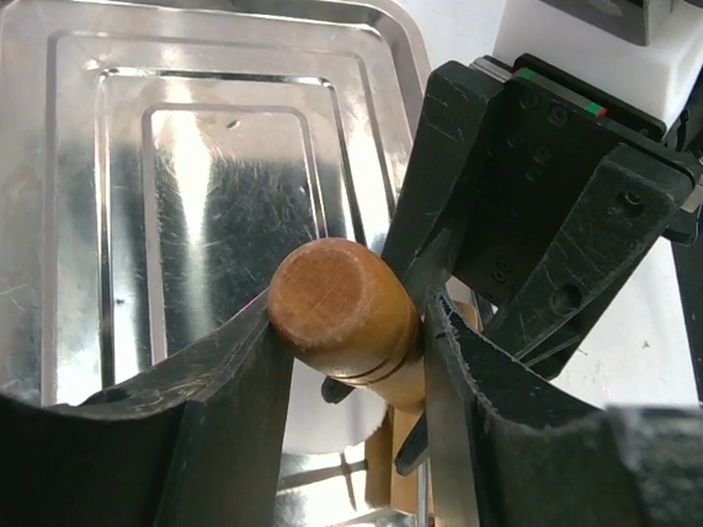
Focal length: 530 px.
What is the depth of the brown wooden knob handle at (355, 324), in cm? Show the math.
Physical span ≈ 2.7 cm
Endpoints: (331, 375), (385, 263)
Apparent span = √((385 − 331)² + (375 − 263)²) = 124 px
Depth = focal length × physical span ÷ apparent span = 530 × 2.7 ÷ 124 = 11.5 cm
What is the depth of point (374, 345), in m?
0.112
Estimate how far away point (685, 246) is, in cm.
38.2
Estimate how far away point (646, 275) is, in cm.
36.0
